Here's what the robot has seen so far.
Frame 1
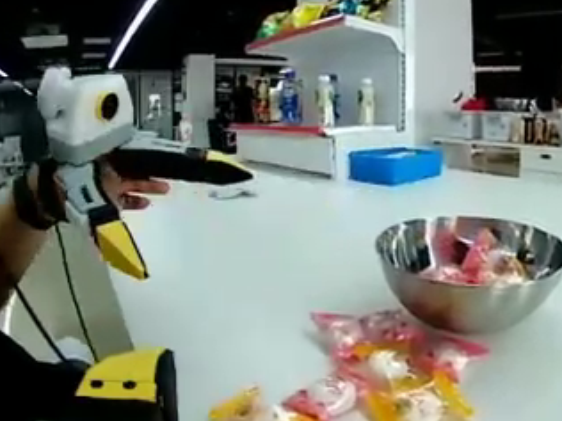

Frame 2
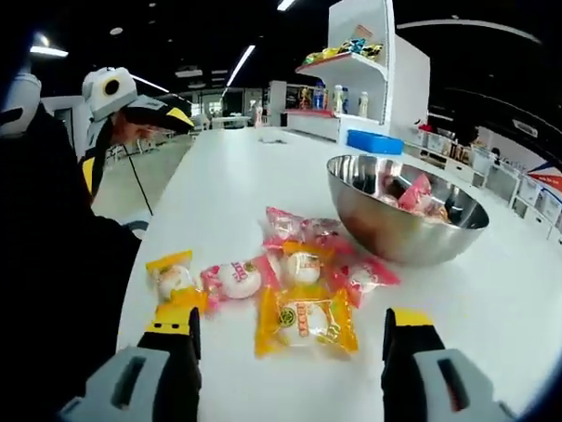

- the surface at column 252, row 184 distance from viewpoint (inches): 15.0
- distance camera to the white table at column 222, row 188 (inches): 14.3
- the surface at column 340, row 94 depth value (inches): 36.7
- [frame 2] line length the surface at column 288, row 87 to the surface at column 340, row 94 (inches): 292.3
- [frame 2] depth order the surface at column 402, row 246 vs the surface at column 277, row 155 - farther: surface at column 277, row 155
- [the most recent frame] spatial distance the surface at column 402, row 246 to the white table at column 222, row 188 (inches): 12.6
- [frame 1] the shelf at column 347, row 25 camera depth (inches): 43.6
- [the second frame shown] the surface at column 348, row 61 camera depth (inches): 32.1
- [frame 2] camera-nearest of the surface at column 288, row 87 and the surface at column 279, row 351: surface at column 279, row 351
